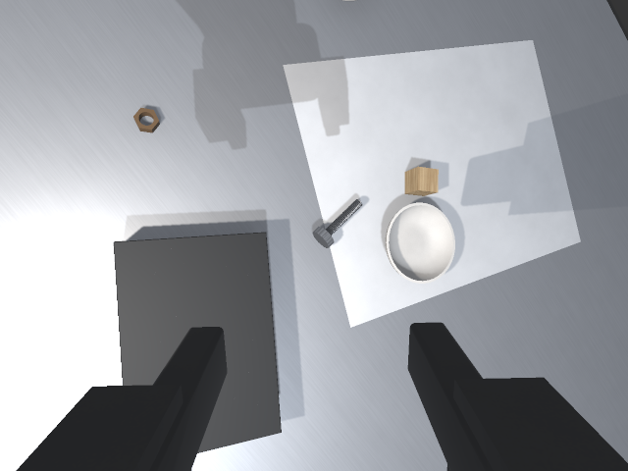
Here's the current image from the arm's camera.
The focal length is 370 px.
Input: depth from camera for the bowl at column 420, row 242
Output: 0.439 m
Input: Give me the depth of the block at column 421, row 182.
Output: 0.417 m
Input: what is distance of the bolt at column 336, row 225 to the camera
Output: 0.391 m
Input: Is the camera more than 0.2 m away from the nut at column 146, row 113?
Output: yep
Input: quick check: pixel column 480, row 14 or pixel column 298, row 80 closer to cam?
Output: pixel column 298, row 80
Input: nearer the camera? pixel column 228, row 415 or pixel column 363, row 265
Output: pixel column 228, row 415
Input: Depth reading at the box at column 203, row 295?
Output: 0.319 m
